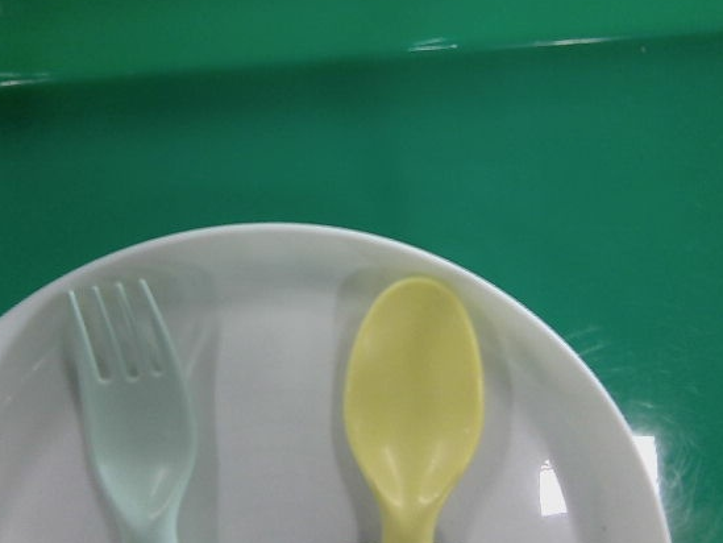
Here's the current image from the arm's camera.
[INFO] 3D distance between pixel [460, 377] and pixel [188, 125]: 3.6 in
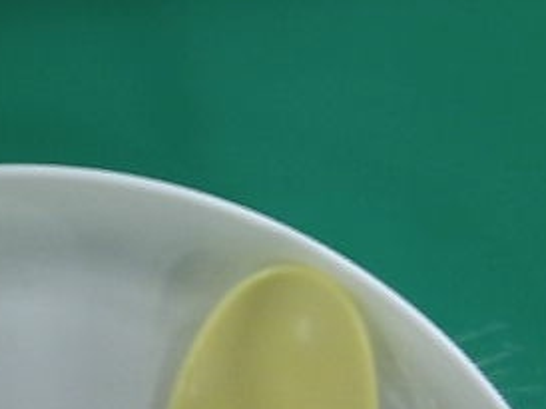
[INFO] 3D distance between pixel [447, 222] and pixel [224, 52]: 1.9 in
